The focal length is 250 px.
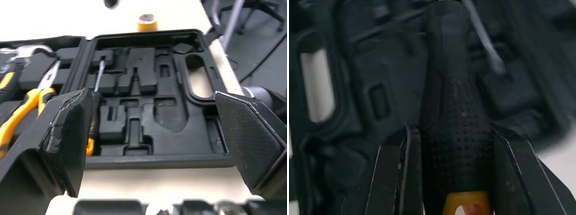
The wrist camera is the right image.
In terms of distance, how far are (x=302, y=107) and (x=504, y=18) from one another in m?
0.160

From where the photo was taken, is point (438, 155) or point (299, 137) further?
point (299, 137)

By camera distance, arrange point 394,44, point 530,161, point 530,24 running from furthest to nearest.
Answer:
point 394,44
point 530,24
point 530,161

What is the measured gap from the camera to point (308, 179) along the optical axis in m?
0.170

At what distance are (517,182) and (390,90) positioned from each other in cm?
14.0

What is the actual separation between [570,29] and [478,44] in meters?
0.060

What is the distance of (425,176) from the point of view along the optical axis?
0.082 m

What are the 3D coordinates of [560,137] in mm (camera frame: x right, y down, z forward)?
(74, 17, 145)

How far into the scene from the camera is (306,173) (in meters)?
0.171

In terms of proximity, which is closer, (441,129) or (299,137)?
(441,129)

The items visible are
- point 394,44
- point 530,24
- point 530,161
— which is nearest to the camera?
point 530,161

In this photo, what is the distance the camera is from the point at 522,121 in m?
0.154

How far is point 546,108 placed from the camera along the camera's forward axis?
152mm

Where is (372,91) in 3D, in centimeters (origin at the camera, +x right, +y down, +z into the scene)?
(-4.5, -1.2, 19.1)

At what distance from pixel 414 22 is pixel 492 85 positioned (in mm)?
83

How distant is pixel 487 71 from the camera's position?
0.556 ft

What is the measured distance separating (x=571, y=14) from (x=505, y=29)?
43 millimetres

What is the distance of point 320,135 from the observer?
178 millimetres

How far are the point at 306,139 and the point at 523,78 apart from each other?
15.3cm

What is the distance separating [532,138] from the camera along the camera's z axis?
0.152m

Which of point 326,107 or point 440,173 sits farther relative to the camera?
point 326,107

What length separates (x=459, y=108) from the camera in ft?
0.277

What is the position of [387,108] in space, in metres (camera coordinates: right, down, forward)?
(-0.033, 0.001, 0.185)
